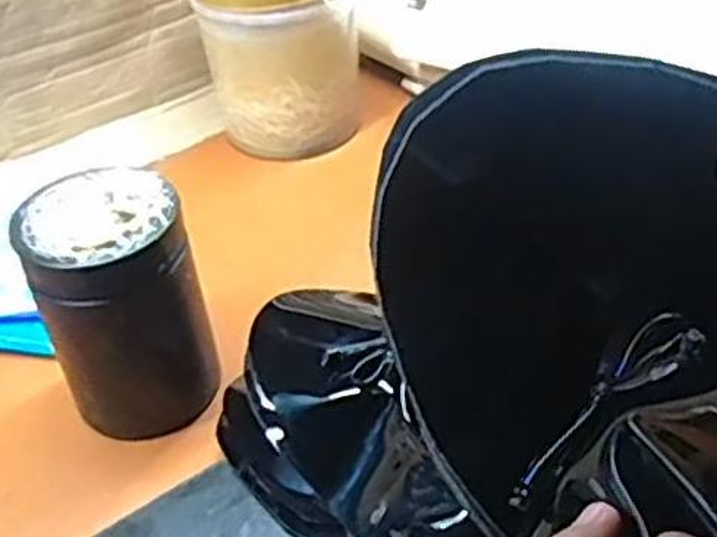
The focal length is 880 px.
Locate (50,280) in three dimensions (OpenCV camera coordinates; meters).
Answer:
(-0.168, 0.007, 0.487)

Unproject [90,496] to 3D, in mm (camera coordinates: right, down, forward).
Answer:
(-163, 139, 541)

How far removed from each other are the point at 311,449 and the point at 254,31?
0.376m

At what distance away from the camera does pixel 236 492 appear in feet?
1.630

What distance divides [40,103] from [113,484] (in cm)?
37.8

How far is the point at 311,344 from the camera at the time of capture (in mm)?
485

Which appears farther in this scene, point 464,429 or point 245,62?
point 245,62

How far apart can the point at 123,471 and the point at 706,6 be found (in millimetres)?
604

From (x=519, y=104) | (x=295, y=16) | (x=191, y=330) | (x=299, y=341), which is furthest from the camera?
(x=295, y=16)

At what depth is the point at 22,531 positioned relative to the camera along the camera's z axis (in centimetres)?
52.4

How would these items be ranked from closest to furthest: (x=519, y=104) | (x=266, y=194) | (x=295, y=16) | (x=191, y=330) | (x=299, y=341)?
(x=519, y=104)
(x=299, y=341)
(x=191, y=330)
(x=295, y=16)
(x=266, y=194)

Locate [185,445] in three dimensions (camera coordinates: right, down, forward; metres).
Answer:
(-0.109, 0.112, 0.561)

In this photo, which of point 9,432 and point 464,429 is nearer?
point 464,429

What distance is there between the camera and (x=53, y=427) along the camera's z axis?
1.887ft

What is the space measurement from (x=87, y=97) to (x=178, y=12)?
0.373 feet

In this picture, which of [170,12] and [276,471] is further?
[170,12]

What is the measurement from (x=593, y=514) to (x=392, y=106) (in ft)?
2.152

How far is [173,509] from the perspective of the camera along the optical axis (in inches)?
19.31

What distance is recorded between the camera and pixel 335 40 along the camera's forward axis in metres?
0.747

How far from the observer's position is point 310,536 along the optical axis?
0.467 meters

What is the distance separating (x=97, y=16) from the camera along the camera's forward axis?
76.0 cm

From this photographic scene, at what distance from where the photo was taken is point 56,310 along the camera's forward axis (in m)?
0.501

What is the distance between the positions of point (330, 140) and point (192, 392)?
321 millimetres
